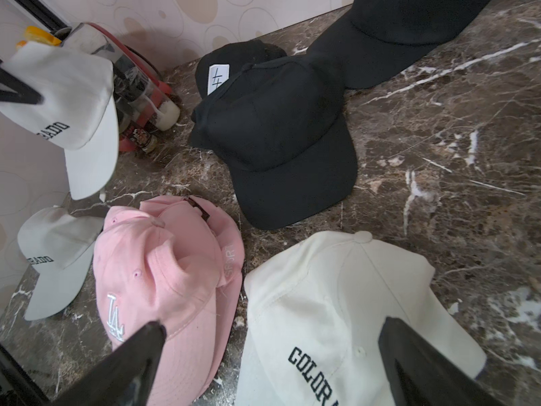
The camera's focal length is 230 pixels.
- If the brim at pixel (282, 195) stays put and the white LA logo at pixel (113, 312) is nudged so they separate, which way is the white LA logo at pixel (113, 312) nudged, right or left, as the camera sees it?
A. left B. right
- A.
- Looking at this photo directly, which side of the picture is the white LA logo at pixel (113, 312) on, right or left?
A. left B. right
- A.
